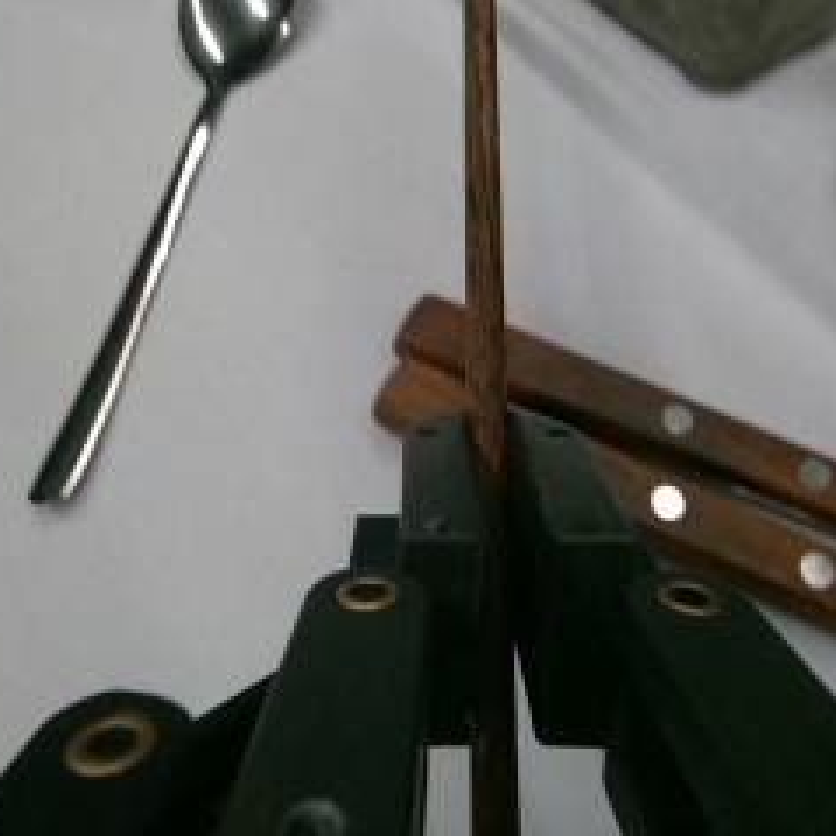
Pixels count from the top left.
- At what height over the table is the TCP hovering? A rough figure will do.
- about 4 cm
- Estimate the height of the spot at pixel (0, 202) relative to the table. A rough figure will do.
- about 0 cm
